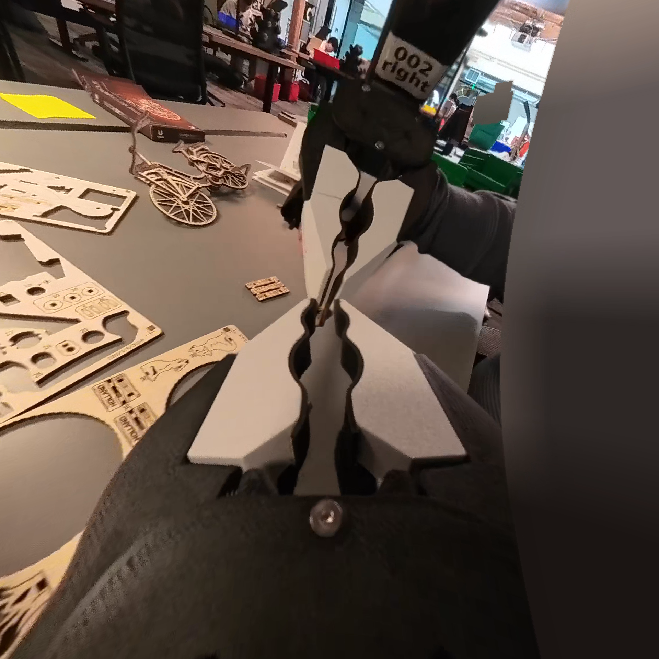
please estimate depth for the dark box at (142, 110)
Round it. approx. 44 cm
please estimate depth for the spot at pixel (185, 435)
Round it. approx. 7 cm
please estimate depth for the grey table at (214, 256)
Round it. approx. 28 cm
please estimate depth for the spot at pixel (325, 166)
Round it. approx. 16 cm
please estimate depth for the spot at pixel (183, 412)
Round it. approx. 7 cm
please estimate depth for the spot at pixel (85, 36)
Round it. approx. 318 cm
